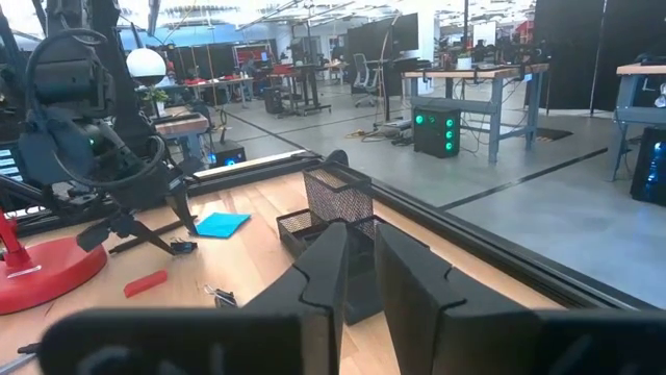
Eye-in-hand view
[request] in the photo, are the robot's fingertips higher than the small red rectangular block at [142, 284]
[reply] yes
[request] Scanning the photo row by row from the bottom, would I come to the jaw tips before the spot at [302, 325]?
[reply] no
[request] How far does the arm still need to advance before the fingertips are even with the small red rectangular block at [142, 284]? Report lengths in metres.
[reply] 0.254 m
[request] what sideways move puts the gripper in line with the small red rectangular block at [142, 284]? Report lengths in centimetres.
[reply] 24.9 cm to the left
